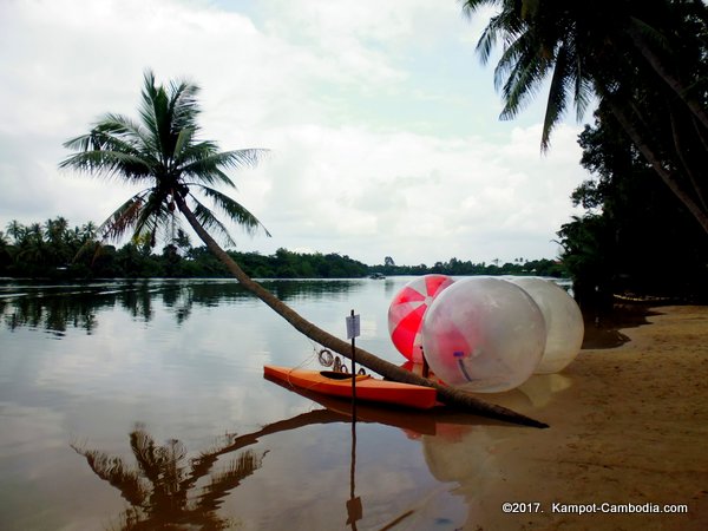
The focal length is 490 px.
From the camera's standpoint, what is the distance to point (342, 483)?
6125 mm

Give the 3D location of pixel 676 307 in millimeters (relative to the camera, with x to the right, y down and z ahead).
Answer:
(17250, 2239, 26438)

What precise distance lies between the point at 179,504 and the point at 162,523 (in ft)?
1.47

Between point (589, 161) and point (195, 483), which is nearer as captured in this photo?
point (195, 483)

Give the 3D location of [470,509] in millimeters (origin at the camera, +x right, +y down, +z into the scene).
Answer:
(1213, 2544, 5164)

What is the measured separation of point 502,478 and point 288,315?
6.55m

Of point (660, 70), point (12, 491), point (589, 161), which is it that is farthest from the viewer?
point (589, 161)

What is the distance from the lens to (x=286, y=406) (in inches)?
388

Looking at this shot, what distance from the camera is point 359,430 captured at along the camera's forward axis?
8.31 metres

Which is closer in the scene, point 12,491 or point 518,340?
point 12,491

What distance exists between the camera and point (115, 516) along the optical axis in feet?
17.6

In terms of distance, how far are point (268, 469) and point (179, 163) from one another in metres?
9.16

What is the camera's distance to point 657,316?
22.8 meters

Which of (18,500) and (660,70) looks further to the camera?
(660,70)

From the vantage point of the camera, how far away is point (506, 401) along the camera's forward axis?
955cm

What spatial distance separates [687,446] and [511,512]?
2980 mm

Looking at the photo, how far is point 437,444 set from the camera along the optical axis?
744cm

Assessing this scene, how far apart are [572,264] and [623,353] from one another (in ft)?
63.0

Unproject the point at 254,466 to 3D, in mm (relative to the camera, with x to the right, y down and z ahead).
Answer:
(-1365, 2755, 6773)

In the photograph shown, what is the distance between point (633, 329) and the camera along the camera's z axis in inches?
751

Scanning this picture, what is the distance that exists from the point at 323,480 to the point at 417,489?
119 cm

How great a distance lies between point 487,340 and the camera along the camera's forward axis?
8.40 metres

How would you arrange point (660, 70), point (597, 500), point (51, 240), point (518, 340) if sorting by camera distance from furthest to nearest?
point (51, 240) → point (660, 70) → point (518, 340) → point (597, 500)
